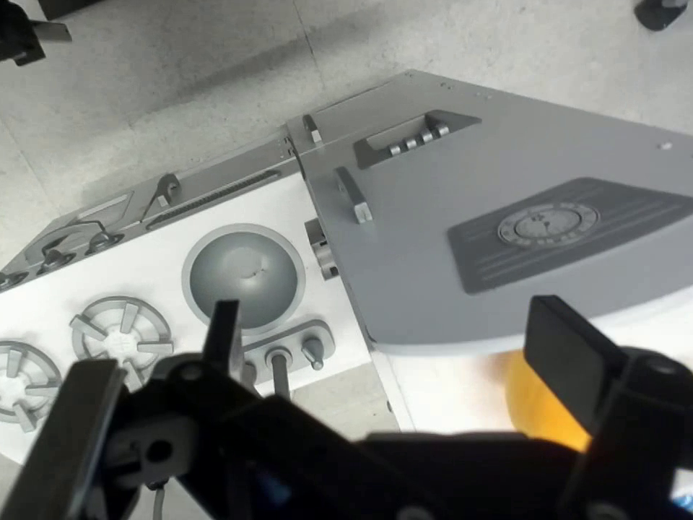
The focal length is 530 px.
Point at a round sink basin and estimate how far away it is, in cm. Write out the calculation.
Pixel: (245, 266)
Endpoints: (186, 261), (302, 294)
Span in the image = sqrt((302 - 186)**2 + (294 - 261)**2) = 121 px
True span ~ 16.3 cm
Depth = focal length * true span / span in the image = 530 * 16.3 / 121 = 71.4 cm
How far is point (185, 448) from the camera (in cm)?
11.4
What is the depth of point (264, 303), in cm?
74.9
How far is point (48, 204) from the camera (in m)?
1.12
